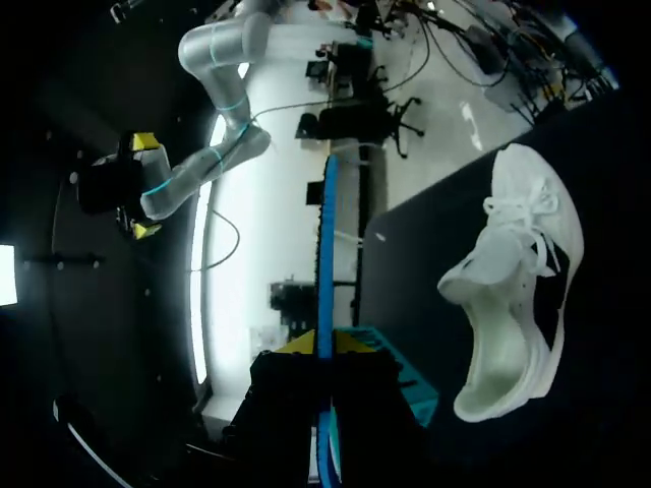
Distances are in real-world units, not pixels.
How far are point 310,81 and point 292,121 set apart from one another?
3.685ft

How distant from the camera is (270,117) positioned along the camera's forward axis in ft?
10.490

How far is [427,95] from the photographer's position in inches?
56.44

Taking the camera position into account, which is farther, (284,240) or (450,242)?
(284,240)

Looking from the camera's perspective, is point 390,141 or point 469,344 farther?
point 390,141

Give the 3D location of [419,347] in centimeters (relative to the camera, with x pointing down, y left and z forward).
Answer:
(21.3, -20.4, 40.4)

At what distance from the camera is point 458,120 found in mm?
1118

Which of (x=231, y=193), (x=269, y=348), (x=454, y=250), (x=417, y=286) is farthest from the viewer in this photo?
(x=231, y=193)

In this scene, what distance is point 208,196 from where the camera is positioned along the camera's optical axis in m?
2.787

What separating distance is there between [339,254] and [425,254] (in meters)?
2.787

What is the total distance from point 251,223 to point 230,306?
1.340 m

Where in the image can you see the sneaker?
(519, 295)

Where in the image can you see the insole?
[326, 276]

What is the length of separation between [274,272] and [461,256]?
2972mm

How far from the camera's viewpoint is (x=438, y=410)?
277mm

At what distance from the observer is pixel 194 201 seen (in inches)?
100.47

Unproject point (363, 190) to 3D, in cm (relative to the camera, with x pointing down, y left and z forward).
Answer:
(-96.2, -61.4, 338.2)

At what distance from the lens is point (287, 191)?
3.158 m

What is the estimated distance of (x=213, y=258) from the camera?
10.021 ft
